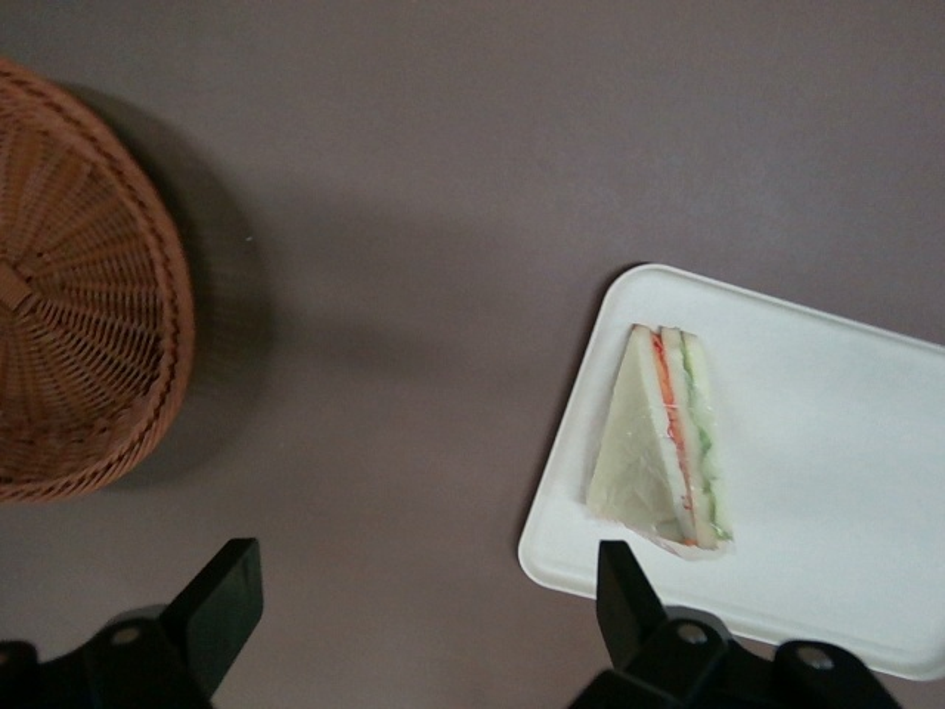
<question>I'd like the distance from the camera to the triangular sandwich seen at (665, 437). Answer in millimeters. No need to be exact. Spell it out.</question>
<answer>three hundred fifty-six millimetres</answer>
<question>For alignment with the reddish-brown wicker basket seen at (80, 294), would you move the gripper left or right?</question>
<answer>left</answer>
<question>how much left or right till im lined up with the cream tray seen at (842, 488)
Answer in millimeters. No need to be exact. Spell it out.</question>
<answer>two hundred ninety-four millimetres right</answer>
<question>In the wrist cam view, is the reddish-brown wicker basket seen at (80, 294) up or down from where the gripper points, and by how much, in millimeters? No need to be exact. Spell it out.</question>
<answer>sixty millimetres up</answer>
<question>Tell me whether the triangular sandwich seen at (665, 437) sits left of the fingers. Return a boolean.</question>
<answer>false</answer>
